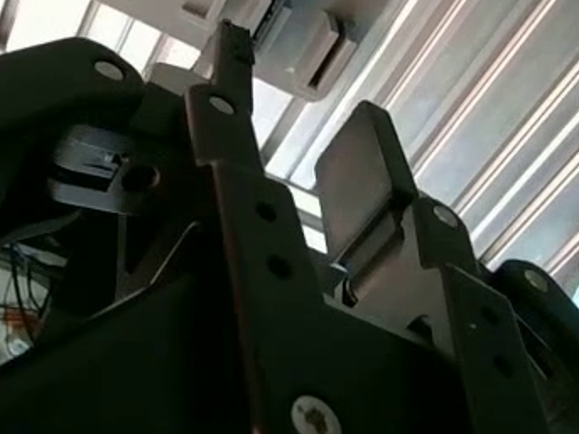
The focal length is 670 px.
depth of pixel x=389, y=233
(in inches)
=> About 5.0 in.
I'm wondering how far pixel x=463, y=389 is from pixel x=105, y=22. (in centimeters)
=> About 30.2 cm.
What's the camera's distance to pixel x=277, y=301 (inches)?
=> About 3.3 in.
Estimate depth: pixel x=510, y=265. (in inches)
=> About 5.2 in.
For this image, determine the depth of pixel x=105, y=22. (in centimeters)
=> About 33.6 cm.
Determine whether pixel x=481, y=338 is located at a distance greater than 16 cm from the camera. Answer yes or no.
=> No.
